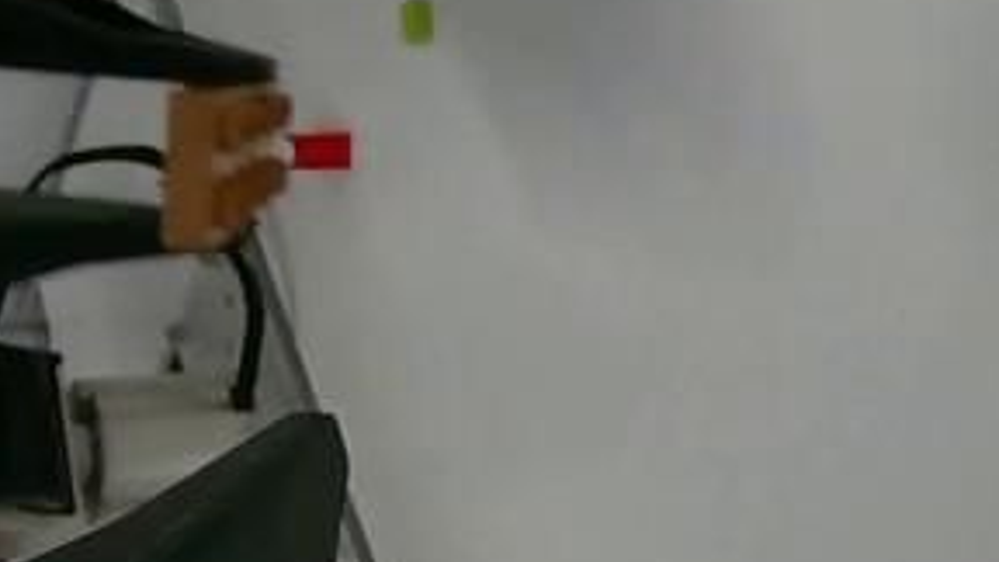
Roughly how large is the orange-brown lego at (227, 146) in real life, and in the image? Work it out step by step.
Real span ≈ 3.1 cm
Edge pixels: (227, 91), (227, 241)
Span in the image = 241 - 91 = 150 px
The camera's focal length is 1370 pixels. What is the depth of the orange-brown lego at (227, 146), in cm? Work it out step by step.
Depth = focal length · real span / span in the image = 1370 · 3.1 / 150 = 28.3 cm
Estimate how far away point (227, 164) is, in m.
0.280
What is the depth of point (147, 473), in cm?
58.5
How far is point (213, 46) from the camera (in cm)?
29.5
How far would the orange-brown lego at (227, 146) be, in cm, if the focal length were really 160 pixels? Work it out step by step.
Depth = focal length · real span / span in the image = 160 · 3.1 / 150 = 3.3 cm
